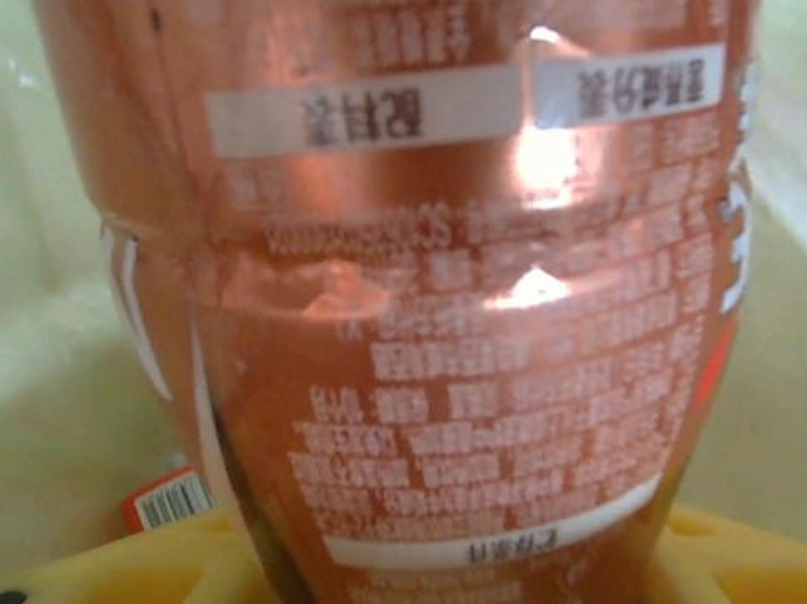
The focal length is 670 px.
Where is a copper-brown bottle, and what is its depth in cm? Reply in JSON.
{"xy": [469, 293], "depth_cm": 5.0}
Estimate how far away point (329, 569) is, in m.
0.060
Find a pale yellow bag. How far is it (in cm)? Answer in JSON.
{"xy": [12, 361], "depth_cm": 20.0}
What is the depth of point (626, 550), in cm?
6.7
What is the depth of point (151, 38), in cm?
4.6
